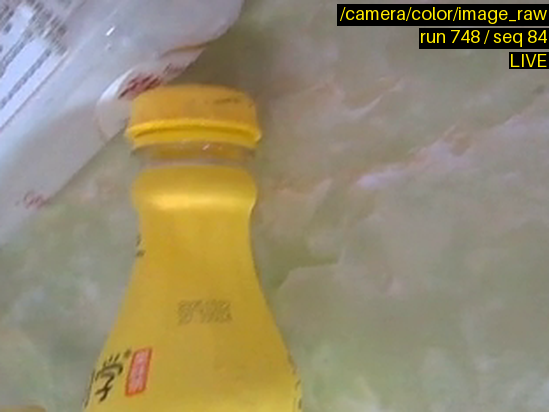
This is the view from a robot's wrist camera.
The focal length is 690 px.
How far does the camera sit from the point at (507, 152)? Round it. 21 cm
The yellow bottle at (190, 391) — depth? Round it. 20 cm
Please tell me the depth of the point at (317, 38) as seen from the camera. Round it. 24 cm
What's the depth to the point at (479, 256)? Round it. 21 cm
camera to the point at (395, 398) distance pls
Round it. 23 cm
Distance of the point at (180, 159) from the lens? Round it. 22 cm
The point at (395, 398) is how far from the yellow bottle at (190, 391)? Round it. 7 cm
